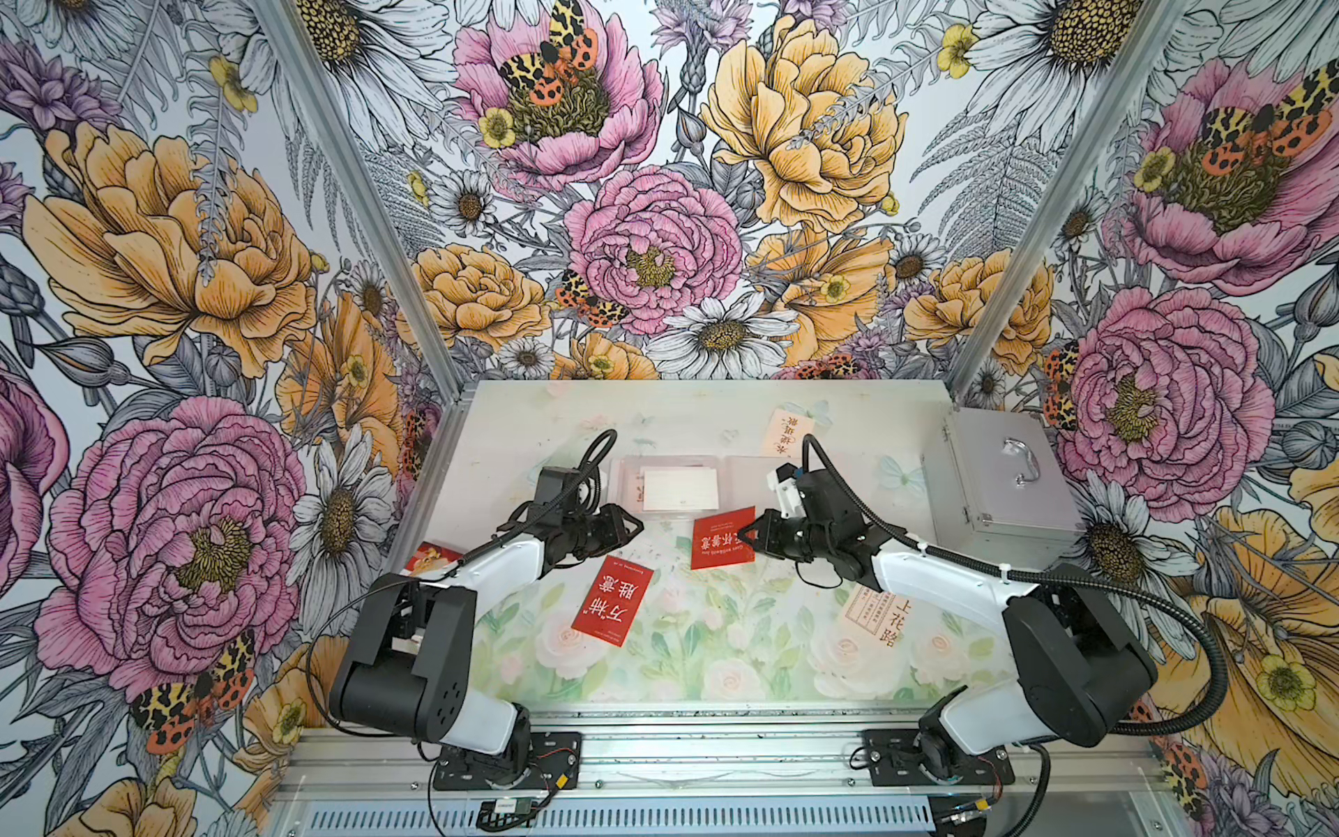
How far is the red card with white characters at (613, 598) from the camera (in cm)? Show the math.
Real size ~ 13.4 cm
Edges: (596, 635), (630, 562)
Size in pixels = sqrt((630 - 596)**2 + (635 - 562)**2) = 81 px
Focal length ~ 530 px
Distance = focal length * real size / size in pixels = 530 * 13.4 / 81 = 87.7 cm
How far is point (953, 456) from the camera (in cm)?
94.7
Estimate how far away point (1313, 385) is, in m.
0.571
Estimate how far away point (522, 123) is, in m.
0.850
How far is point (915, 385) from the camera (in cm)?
127.0
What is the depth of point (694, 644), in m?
0.863
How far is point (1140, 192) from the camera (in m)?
0.780
